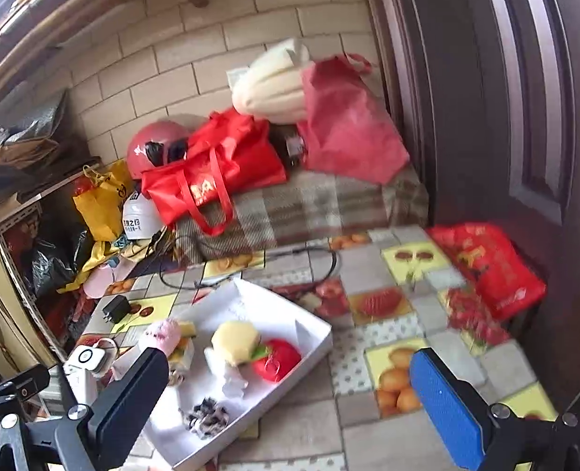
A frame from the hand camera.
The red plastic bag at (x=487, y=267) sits 61 cm from the camera.
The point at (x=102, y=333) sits 54 cm from the camera.
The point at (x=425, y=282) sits 49 cm from the camera.
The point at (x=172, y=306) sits 60 cm from the camera.
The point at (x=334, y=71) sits 68 cm from the camera.
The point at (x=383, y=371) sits 36 cm from the camera.
